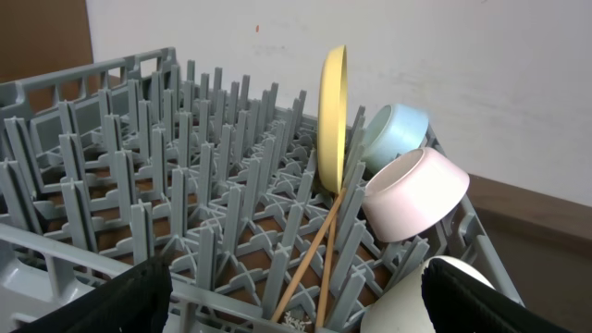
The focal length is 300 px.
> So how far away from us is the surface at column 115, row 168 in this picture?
roughly 338 mm
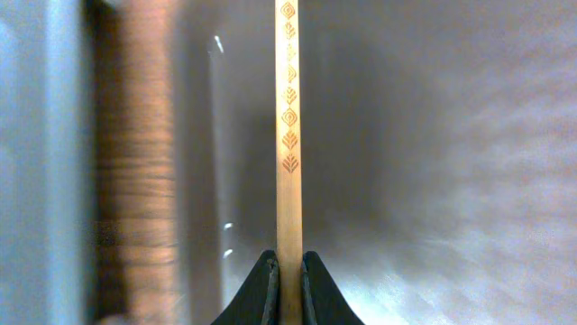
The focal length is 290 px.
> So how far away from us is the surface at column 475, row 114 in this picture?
roughly 126 mm
